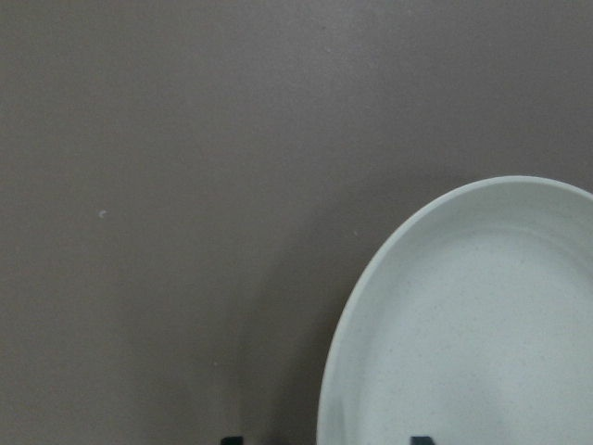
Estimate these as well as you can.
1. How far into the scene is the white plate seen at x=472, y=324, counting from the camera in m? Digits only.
0.189
